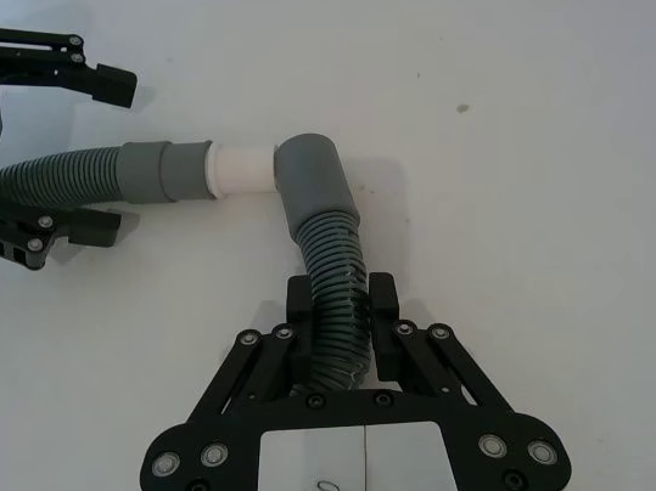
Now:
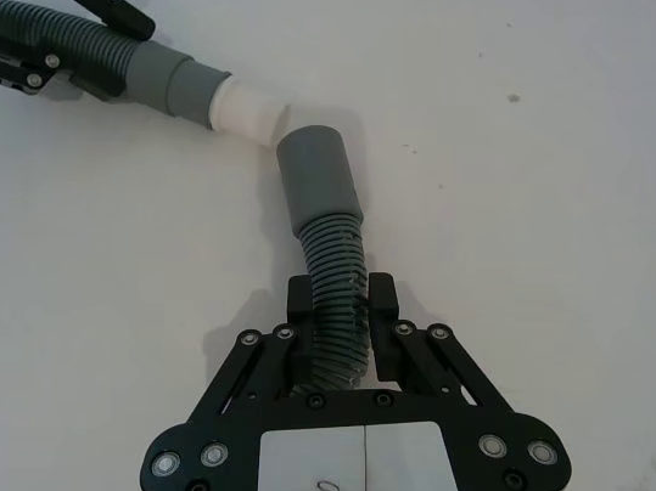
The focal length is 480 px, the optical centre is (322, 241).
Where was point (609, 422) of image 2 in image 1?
[647, 434]
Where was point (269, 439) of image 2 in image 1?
moved
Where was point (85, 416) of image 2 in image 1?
out of view
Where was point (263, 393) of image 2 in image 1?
on the gripper
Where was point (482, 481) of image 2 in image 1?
on the gripper
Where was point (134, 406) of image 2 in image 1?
out of view
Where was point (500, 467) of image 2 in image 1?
on the gripper
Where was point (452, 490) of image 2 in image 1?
on the gripper
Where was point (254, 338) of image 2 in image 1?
on the gripper
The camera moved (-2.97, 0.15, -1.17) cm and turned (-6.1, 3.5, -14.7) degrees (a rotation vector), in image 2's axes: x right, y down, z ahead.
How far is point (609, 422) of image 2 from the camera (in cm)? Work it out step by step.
Same point in image 1: (647, 434)
Lens distortion: small
Corrected for the turn = (647, 434) rotated by (6.1, -3.5, 14.7) degrees = (546, 438)
Disparity in x = 546 − 609 = -63 px
Pixels from centre = 546 − 322 = 224 px
Depth = (focal length × move right − pixels from centre × move ahead) ÷ disparity = (480 × (-2.97) − 224 × (-1.17)) ÷ (-63) = (-1425.6 − (-262.08)) ÷ (-63) = -1163.52 ÷ (-63) = 18.5 cm
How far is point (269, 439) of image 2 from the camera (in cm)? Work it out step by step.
Same point in image 1: it moved, so can't triangulate
Depth ≈ 10.6 cm
